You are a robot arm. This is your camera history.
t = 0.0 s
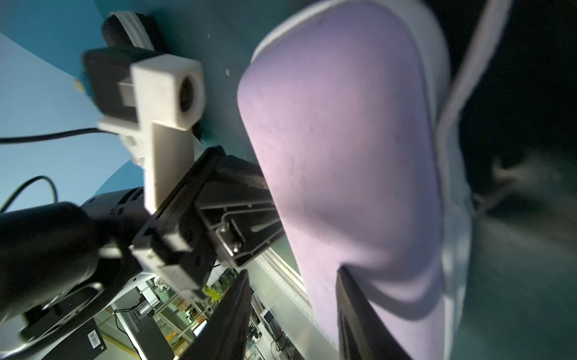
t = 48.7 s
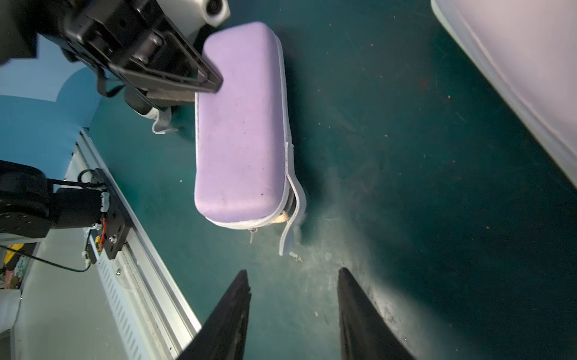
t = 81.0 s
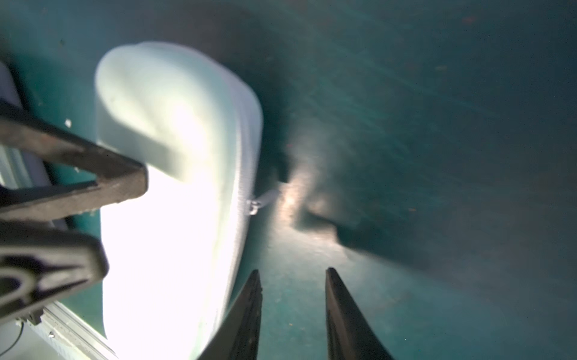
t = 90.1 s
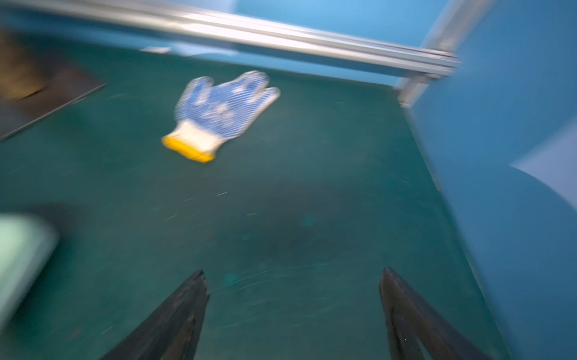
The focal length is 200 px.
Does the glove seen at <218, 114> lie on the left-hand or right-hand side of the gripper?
left
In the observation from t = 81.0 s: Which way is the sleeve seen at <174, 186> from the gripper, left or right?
left
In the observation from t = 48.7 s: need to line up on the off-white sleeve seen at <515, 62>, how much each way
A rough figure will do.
right by 0.11 m, up by 0.09 m
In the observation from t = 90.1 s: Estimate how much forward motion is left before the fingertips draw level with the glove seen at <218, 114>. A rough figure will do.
about 0.28 m
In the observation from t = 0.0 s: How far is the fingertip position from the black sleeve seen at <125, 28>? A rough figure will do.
about 0.29 m
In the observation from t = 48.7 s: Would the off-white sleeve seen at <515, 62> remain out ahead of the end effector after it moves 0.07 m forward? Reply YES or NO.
NO
